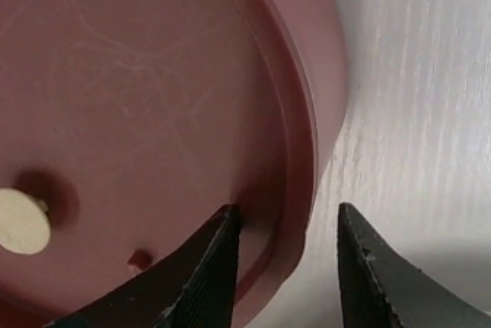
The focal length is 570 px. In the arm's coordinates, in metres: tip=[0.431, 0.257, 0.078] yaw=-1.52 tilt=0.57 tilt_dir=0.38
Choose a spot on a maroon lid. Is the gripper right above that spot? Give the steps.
Maroon lid: pixel (54, 41)
Where the gripper would land: (284, 210)
Error right in the picture ≈ -0.055 m
Error up in the picture ≈ 0.043 m
Picture right, in the arm's axes = (cos(yaw), sin(yaw)) = (cos(-1.52), sin(-1.52)) = (0.051, -0.999)
Picture up, in the arm's axes = (-sin(yaw), cos(yaw)) = (0.999, 0.051)
Move = error right × picture right + error up × picture up = -0.055 × (0.051, -0.999) + 0.043 × (0.999, 0.051) = (0.040, 0.057) m
Goal = tip + move = (0.431, 0.257) + (0.040, 0.057) = (0.471, 0.314) m
Distance to move = √(0.040² + 0.057²) = 0.070 m
Lined up (within 0.02 m)? 0.070 ≥ 0.02, so no
